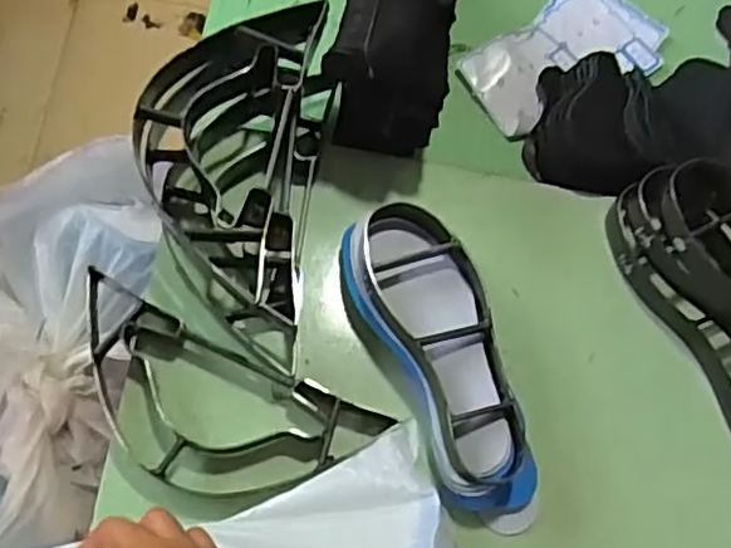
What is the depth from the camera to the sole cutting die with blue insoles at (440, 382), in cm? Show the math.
Opposite edges: (371, 213), (530, 526)
Actual size parallel to the image plane ~ 29.4 cm
Size in pixels = sqrt((530 - 371)**2 + (526 - 213)**2) = 351 px
Focal length ~ 750 px
Depth = focal length * actual size / size in pixels = 750 * 29.4 / 351 = 62.8 cm
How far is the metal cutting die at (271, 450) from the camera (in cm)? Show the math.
Opposite edges: (87, 268), (396, 425)
Actual size parallel to the image plane ~ 28.0 cm
Size in pixels = sqrt((396 - 87)**2 + (425 - 268)**2) = 347 px
Depth = focal length * actual size / size in pixels = 750 * 28.0 / 347 = 60.5 cm
